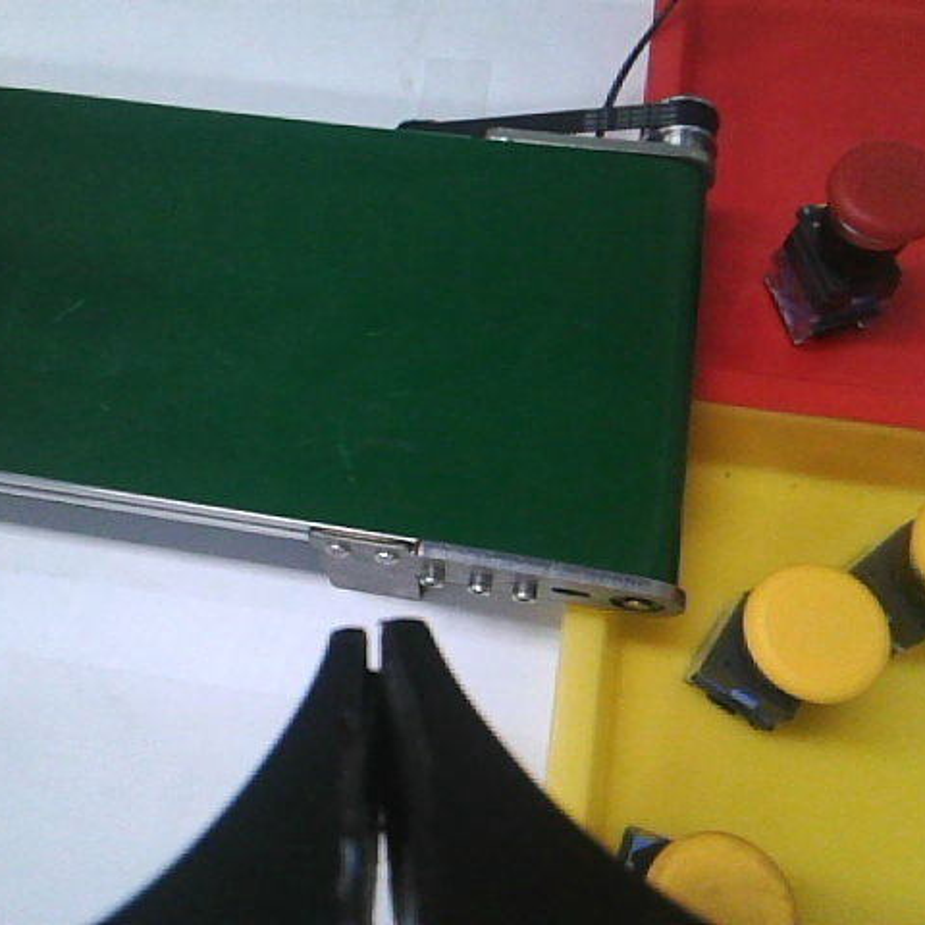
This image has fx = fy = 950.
Determine if the end effector, advanced 10 centimetres along its pointing direction, would still be short of the red button located at <889, 191>.
[A] No
[B] Yes
-> [B] Yes
If we only count the gripper's forward direction, how far is the red tray located at <808, 78> from the fingertips?
[A] 18.0 centimetres
[B] 132.3 centimetres
[C] 34.9 centimetres
[D] 68.0 centimetres
-> [C] 34.9 centimetres
How much further along its pointing direction must the tool tip go to reach the level of the yellow button located at <816, 631>?
[A] 13.0 centimetres
[B] 9.3 centimetres
-> [A] 13.0 centimetres
The red button located at <889, 191> — how much sideways and how much up or down to line up?
[A] left by 16.3 centimetres; down by 3.8 centimetres
[B] right by 16.3 centimetres; down by 3.8 centimetres
[C] left by 16.3 centimetres; up by 3.8 centimetres
[D] right by 16.3 centimetres; up by 3.8 centimetres
-> [D] right by 16.3 centimetres; up by 3.8 centimetres
How far is the orange-yellow cap located at <710, 872> from the tool's pointing line, up or down, in the wrist camera image?
[A] down by 11.6 centimetres
[B] up by 11.6 centimetres
-> [A] down by 11.6 centimetres
how far in front of the tool tip is the yellow tray located at <868, 794>, along the approach
[A] 15.6 centimetres
[B] 8.8 centimetres
[C] 4.9 centimetres
[D] 2.8 centimetres
-> [A] 15.6 centimetres
Give the vertical distance between the gripper's pointing direction and the red tray located at <808, 78> in the hand-mounted camera view.
[A] down by 7.2 centimetres
[B] up by 7.2 centimetres
-> [B] up by 7.2 centimetres
How far sideways must you move the gripper to be aligned with the yellow button located at <816, 631>?
[A] left by 11.8 centimetres
[B] right by 11.8 centimetres
-> [B] right by 11.8 centimetres
